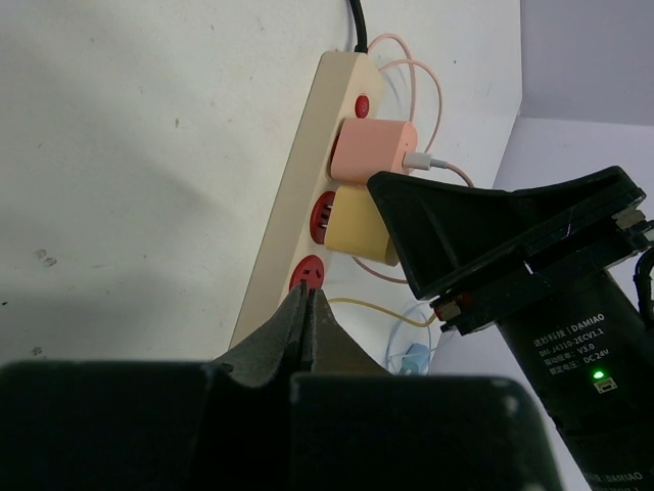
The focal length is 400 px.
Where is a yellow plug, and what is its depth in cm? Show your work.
Position in the image: (358, 232)
Endpoints: (359, 256), (373, 201)
Apparent span = √((373 − 359)² + (256 − 201)²) = 57 px
True span ≈ 3.3 cm
Depth = focal length × true span / apparent span = 400 × 3.3 / 57 = 23.2 cm
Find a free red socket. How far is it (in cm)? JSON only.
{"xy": [310, 271], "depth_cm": 26.6}
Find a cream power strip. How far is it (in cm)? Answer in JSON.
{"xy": [348, 84], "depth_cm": 25.6}
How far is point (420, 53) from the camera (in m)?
0.393
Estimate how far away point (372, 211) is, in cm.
23.2
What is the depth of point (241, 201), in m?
0.242
